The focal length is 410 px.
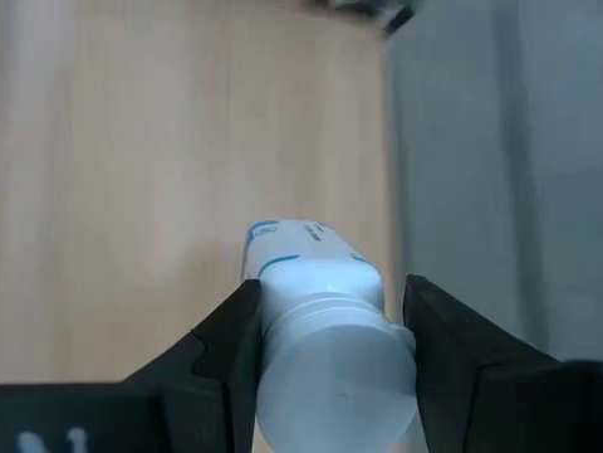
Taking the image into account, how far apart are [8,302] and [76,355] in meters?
0.07

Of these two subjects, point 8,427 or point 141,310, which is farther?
point 141,310

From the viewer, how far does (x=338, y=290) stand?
0.336 feet

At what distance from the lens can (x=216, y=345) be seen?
0.07 m

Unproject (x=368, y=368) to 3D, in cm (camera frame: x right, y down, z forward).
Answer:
(1.4, 3.0, 8.6)

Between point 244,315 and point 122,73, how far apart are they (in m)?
0.34

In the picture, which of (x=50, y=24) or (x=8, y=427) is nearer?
(x=8, y=427)

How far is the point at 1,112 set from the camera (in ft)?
1.02

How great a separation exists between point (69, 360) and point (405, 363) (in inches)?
12.18

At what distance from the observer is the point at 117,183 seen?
34.0 centimetres

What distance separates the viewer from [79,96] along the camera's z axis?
33.7 cm

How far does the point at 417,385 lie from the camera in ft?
0.29

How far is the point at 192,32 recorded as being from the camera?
0.39m

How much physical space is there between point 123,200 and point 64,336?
118 mm

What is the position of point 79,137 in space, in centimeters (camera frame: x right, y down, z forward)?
(-18.7, -7.5, 33.3)

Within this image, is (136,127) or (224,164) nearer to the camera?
(136,127)

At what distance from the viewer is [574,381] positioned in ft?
0.15
